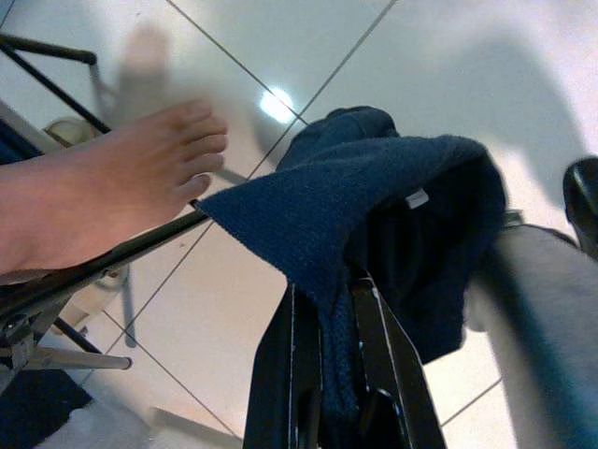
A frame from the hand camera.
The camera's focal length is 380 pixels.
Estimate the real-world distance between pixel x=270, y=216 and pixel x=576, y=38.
approximately 69.6 centimeters
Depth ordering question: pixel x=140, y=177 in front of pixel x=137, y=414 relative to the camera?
yep
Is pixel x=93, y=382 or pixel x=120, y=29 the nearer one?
pixel x=120, y=29
